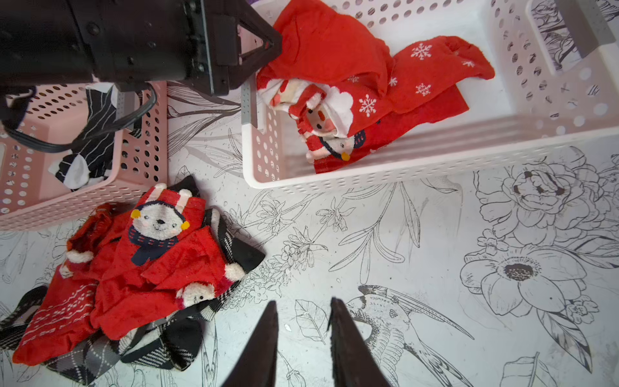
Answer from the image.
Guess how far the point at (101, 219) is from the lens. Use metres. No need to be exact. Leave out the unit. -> 0.29
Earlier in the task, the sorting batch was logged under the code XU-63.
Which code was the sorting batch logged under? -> XU-63
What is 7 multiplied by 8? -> Seven multiplied by eight is 56.
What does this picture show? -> A robot or hand-held gripper is above a surface with a floral line pattern, where red festive fabric items lie in a white basket and in a pile near a pink basket.
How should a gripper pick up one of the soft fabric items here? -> Pinch a raised fold of the cloth gently and lift it slowly so it doesn't snag.
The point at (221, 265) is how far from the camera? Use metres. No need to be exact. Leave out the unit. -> 0.25
